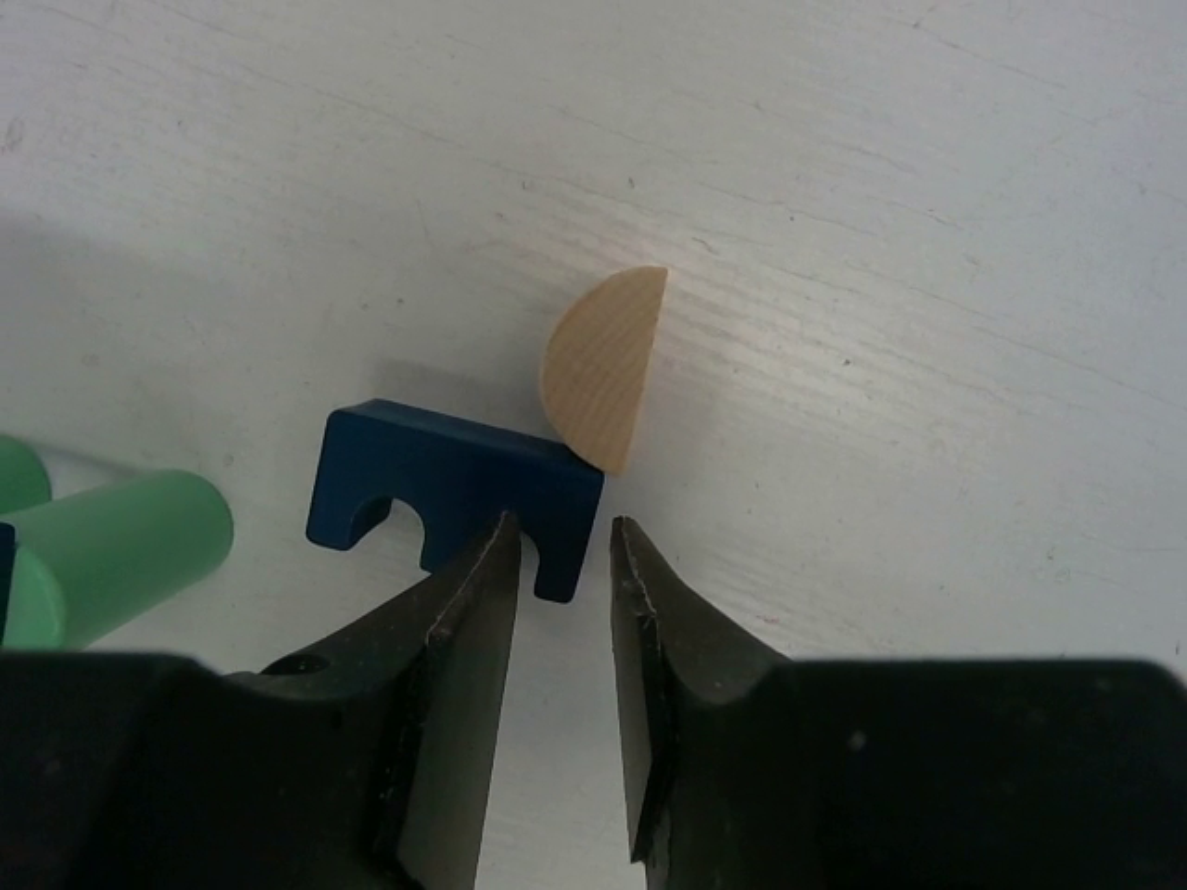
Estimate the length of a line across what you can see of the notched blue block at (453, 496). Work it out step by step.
Physical size ≈ 5.7 cm
Edges: (320, 465), (591, 529)
Size in the image = √((591 − 320)² + (529 − 465)²) = 278 px
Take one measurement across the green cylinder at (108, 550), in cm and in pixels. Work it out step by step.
Physical size ≈ 2.9 cm
Edges: (91, 490), (128, 618)
Size in the image = √((128 − 91)² + (618 − 490)²) = 133 px
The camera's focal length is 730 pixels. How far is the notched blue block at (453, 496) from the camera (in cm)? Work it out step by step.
Depth = focal length × physical size / size in the image = 730 × 5.7 / 278 = 15.0 cm
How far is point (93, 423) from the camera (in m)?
0.180
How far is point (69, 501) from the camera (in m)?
0.145
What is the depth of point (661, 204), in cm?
17.3
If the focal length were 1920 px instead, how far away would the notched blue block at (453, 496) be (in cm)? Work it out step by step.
Depth = focal length × physical size / size in the image = 1920 × 5.7 / 278 = 39.4 cm
